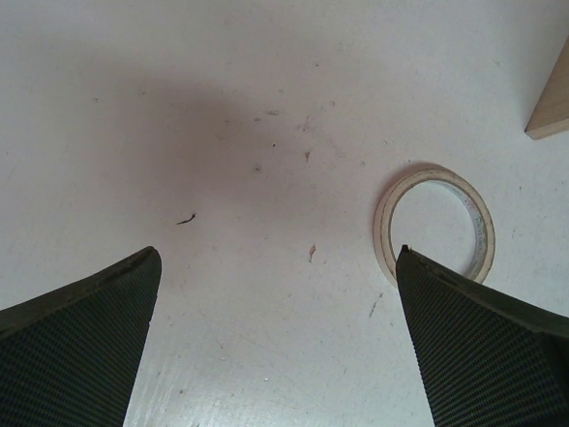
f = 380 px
Input: the surface at [440, 383] vs the surface at [521, 41], which is further away
Output: Between the surface at [521, 41] and the surface at [440, 383], the one that lies farther from the camera is the surface at [521, 41].
Input: the surface at [497, 193] vs the surface at [276, 161], which is further away
Output: Between the surface at [276, 161] and the surface at [497, 193], the one that lies farther from the camera is the surface at [497, 193].
Input: depth of the surface at [336, 71]
I need it in cm. Round it.
Output: The surface at [336, 71] is at a depth of 26 centimeters.
Input: How far is the surface at [486, 154] from me, looking through this camera in cm? Round it.
Output: The surface at [486, 154] is at a depth of 29 centimeters.
